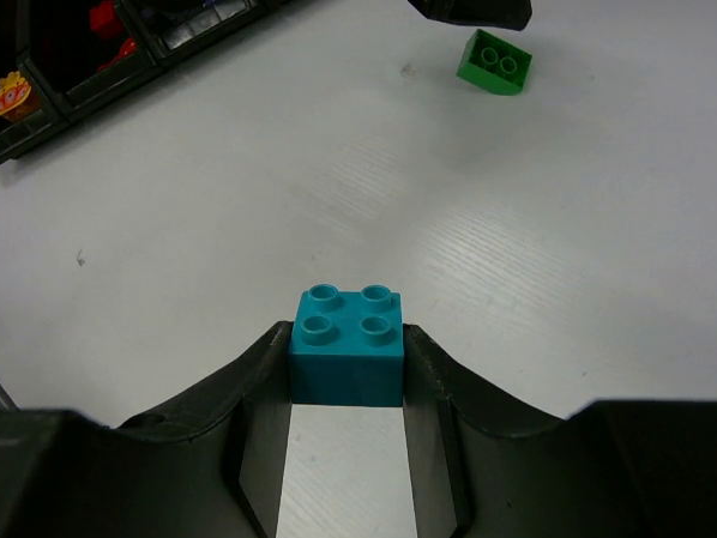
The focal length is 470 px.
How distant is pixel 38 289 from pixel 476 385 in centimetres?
50.3

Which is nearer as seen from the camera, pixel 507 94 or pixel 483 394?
pixel 483 394

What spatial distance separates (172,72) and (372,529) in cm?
47.0

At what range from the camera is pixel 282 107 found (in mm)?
428

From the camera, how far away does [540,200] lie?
0.326m

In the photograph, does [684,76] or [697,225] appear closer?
[697,225]

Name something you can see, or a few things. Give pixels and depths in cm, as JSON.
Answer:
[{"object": "teal brick", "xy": [348, 346], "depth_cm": 12.7}, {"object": "tray", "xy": [14, 149], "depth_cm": 50.1}, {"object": "green brick", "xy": [494, 62], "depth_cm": 35.0}]

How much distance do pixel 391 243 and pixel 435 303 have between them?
57 millimetres

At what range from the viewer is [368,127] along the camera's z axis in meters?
0.390

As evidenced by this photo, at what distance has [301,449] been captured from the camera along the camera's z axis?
326 millimetres

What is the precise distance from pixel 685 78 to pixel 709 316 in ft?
0.536

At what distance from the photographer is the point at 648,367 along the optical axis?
0.276 metres

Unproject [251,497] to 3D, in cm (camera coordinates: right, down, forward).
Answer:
(-1.9, 4.0, 8.2)

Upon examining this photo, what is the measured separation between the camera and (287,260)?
0.377m

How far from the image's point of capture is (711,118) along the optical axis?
0.307 m

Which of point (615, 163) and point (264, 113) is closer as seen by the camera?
point (615, 163)

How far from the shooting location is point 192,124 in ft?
1.508

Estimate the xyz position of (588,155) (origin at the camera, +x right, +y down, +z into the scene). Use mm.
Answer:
(157, -78, 325)
